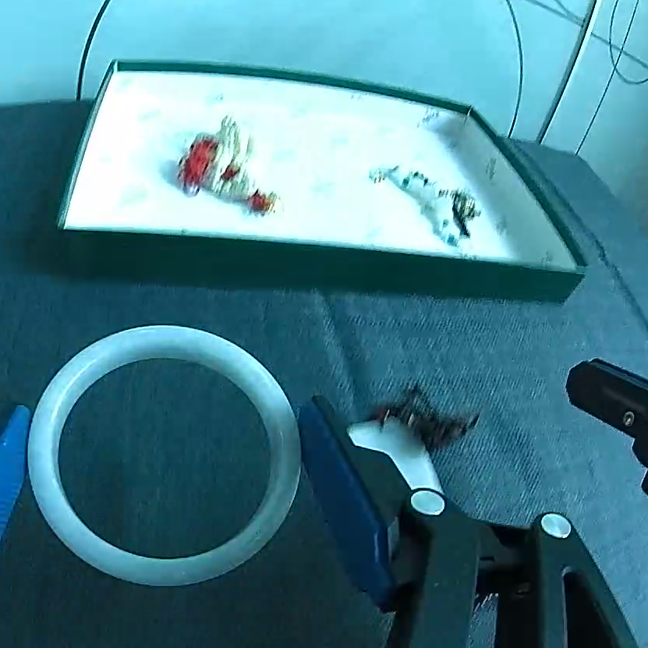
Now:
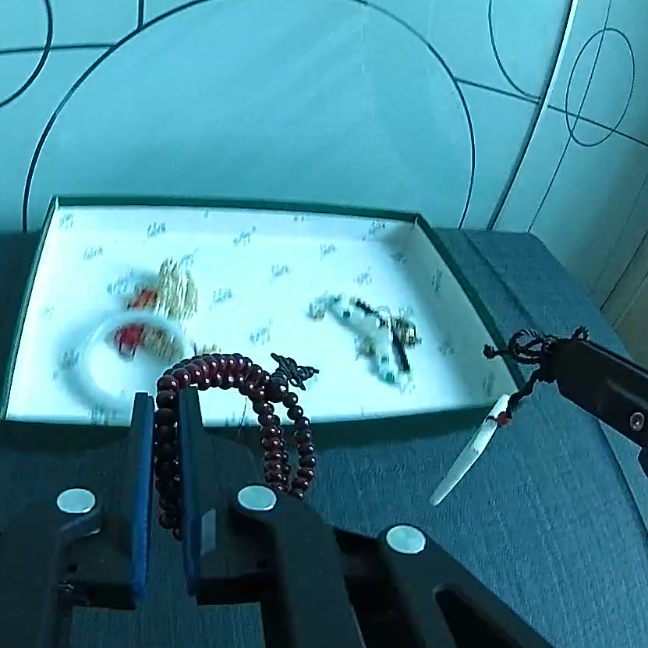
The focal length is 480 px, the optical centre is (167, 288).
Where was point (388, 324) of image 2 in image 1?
[448, 193]
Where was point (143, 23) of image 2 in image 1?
out of view
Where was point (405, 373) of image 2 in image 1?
[466, 238]
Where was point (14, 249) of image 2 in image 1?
[69, 112]
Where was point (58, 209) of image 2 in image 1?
[117, 73]
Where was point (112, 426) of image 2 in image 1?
[180, 236]
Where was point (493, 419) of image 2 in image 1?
moved
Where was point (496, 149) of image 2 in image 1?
[543, 64]
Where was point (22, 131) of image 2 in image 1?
[81, 2]
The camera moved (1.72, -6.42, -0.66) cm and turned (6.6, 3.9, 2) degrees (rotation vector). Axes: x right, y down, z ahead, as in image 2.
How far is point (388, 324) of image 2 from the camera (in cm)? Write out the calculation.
In image 1: (448, 193)
Lens distortion: too large to triangulate
Depth ≈ 32.3 cm
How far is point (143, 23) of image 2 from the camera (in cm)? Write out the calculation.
In image 1: out of view, so can't triangulate
Depth ≈ 32.5 cm
